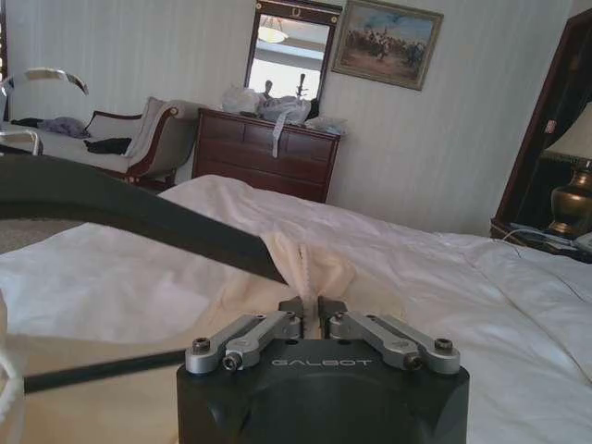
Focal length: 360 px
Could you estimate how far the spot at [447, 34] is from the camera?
approximately 3020mm
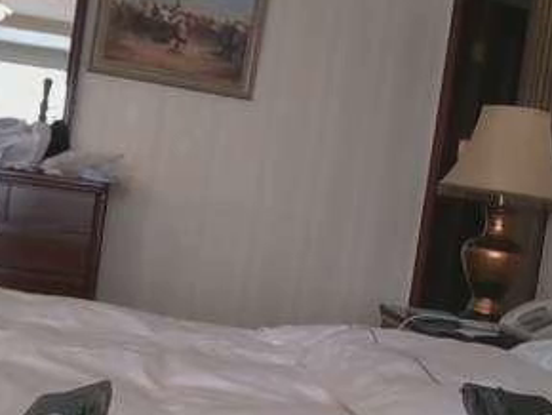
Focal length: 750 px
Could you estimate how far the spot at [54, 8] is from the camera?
approximately 3494mm
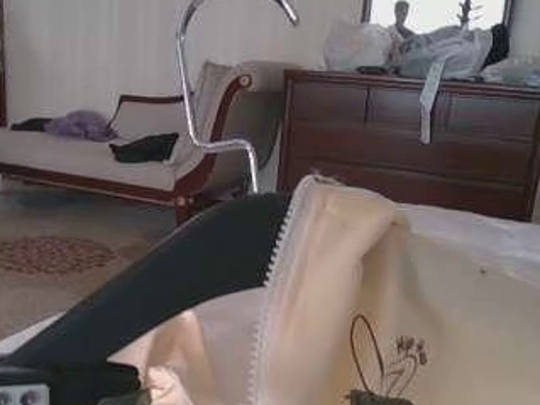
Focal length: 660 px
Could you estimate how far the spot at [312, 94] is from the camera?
approximately 3156mm
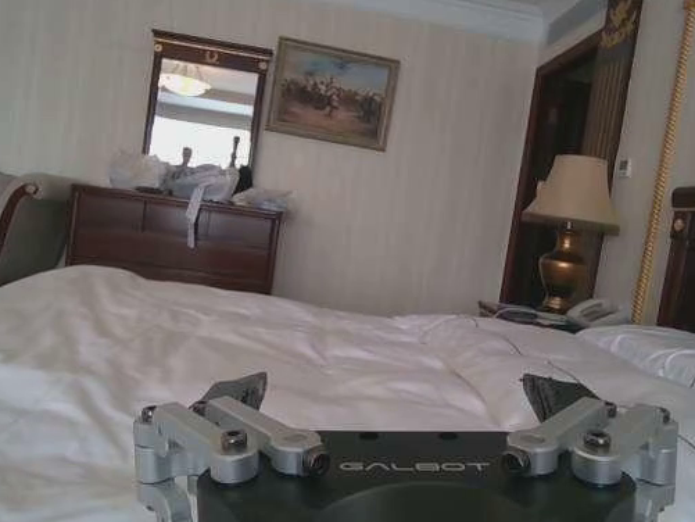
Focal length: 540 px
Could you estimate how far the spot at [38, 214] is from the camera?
approximately 3019mm
